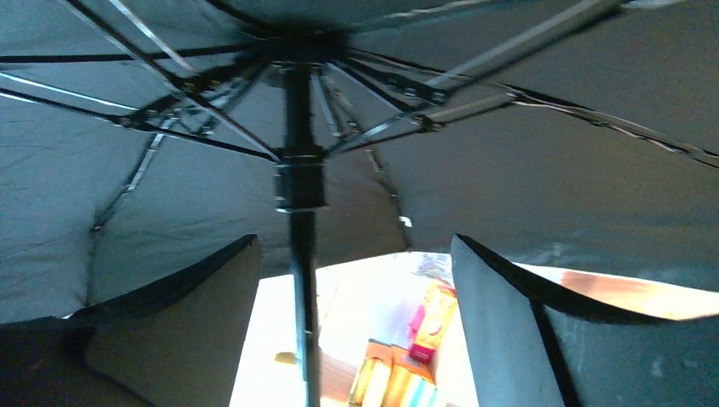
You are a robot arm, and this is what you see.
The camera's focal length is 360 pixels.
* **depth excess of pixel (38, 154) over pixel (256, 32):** 0.110 m
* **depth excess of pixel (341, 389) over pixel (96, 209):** 0.242 m
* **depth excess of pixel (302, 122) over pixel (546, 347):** 0.074 m
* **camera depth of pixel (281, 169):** 0.145 m
